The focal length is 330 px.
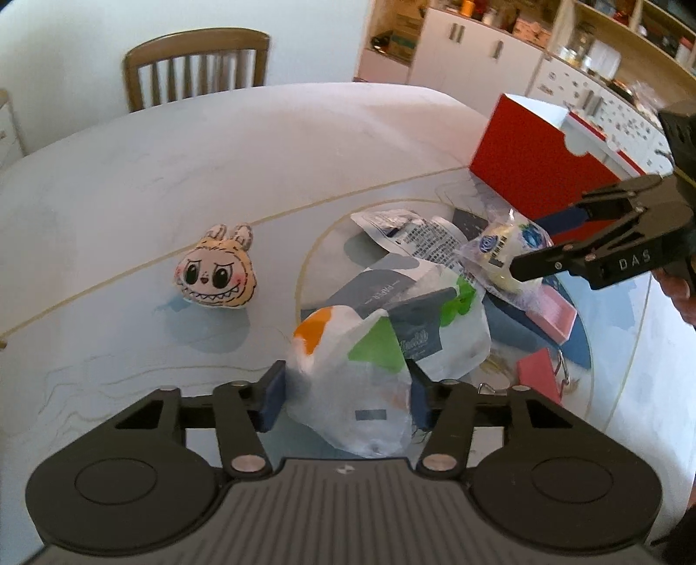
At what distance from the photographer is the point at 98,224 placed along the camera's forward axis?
20.6 centimetres

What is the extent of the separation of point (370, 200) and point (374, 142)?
118 mm

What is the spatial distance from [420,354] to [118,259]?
0.209 metres

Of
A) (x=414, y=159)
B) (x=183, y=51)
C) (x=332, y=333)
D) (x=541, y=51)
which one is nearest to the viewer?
(x=332, y=333)

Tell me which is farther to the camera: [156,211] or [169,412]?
[156,211]

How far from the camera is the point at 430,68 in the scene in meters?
2.001

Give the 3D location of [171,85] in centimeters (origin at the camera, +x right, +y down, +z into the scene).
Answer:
(-54.7, -64.5, 77.0)

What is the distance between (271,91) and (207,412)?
467mm

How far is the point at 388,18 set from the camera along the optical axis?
2060 mm

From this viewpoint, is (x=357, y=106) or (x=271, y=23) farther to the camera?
(x=271, y=23)

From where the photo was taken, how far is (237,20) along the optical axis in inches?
28.35

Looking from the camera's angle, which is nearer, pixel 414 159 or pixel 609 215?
pixel 609 215

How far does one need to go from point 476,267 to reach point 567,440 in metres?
0.177

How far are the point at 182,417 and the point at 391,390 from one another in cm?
7.7

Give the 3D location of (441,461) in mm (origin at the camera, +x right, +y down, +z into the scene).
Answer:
(21, 37, 60)

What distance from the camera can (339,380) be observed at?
0.399ft

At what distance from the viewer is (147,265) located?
194 mm

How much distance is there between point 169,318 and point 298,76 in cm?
118.4

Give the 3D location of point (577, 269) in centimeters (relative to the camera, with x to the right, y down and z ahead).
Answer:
(13.6, -1.2, 15.4)

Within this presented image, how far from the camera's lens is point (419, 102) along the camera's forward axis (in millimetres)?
490

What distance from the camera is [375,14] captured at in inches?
83.42

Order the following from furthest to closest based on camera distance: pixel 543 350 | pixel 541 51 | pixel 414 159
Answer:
pixel 541 51
pixel 414 159
pixel 543 350

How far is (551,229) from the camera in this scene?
0.233m
